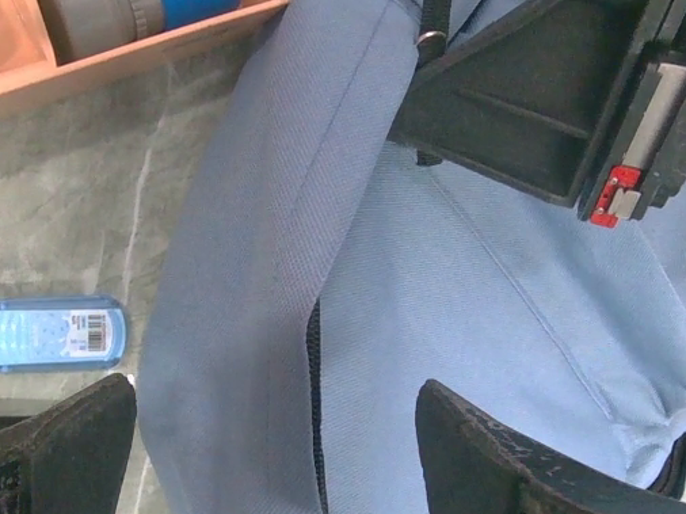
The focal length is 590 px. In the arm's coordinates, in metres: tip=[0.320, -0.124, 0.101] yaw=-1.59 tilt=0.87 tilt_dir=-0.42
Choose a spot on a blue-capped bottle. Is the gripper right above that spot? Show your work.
Blue-capped bottle: pixel (52, 334)
Where the gripper would land: (262, 381)
Gap right in the image ≈ -0.049 m
Gap up in the image ≈ 0.005 m
Image right, in the arm's axes = (cos(yaw), sin(yaw)) = (cos(-1.59), sin(-1.59)) = (-0.019, -1.000)
Image up, in the arm's axes = (-sin(yaw), cos(yaw)) = (1.000, -0.019)
Move = gap right · image right + gap up · image up = -0.049 · (-0.019, -1.000) + 0.005 · (1.000, -0.019) = (0.006, 0.049) m
New position = tip + move = (0.320, -0.124) + (0.006, 0.049) = (0.326, -0.075) m
Distance to move = √(0.006² + 0.049²) = 0.049 m
Lined up (within 0.02 m)? 0.049 ≥ 0.02, so no
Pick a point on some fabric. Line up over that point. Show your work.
Fabric: pixel (563, 315)
Where the gripper would land: (262, 381)
Gap right in the image ≈ 0.179 m
Gap up in the image ≈ 0.006 m
Image right, in the arm's axes = (cos(yaw), sin(yaw)) = (cos(-1.59), sin(-1.59)) = (-0.019, -1.000)
Image up, in the arm's axes = (-sin(yaw), cos(yaw)) = (1.000, -0.019)
Move = gap right · image right + gap up · image up = 0.179 · (-0.019, -1.000) + 0.006 · (1.000, -0.019) = (0.003, -0.179) m
New position = tip + move = (0.320, -0.124) + (0.003, -0.179) = (0.323, -0.303) m
Distance to move = √(0.003² + (-0.179)²) = 0.179 m
Lined up before the move (within 0.02 m)? 0.179 ≥ 0.02, so no
